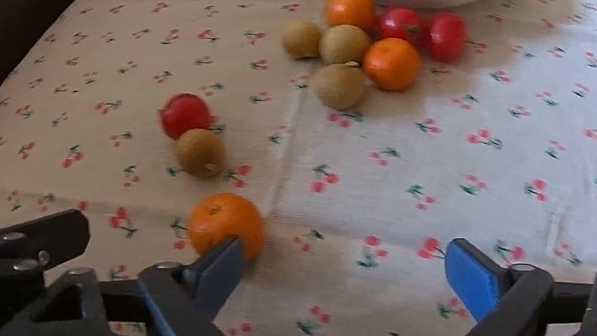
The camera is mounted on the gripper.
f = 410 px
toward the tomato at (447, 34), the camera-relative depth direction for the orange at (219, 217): farther
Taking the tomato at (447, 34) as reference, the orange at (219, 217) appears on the left side in the photo.
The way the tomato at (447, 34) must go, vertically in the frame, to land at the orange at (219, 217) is down.
